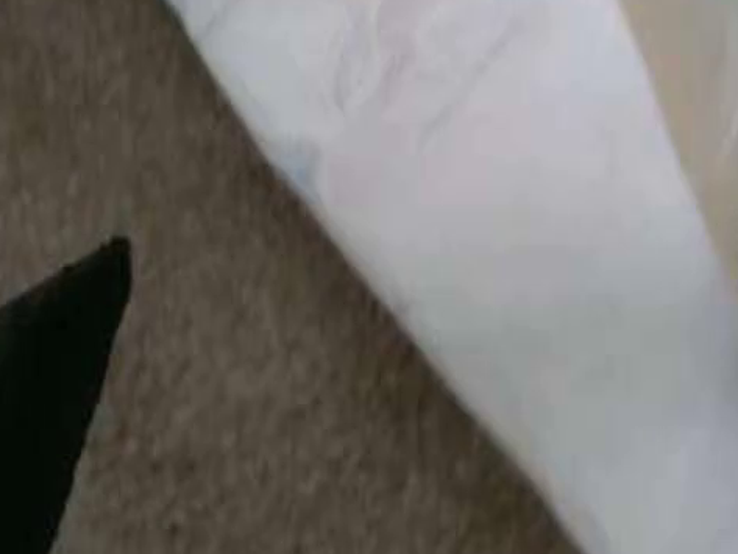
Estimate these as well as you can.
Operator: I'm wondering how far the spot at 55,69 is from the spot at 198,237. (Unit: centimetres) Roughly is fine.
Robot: Around 4cm
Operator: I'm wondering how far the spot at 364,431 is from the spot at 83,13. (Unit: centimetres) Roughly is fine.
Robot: Around 8cm
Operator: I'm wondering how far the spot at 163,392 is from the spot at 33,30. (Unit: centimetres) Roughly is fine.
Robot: Around 6cm
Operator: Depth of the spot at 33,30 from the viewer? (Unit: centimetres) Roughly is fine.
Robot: Around 15cm
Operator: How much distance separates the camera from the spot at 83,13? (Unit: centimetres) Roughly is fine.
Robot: Around 15cm
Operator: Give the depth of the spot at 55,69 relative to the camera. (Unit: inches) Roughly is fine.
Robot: Around 6in
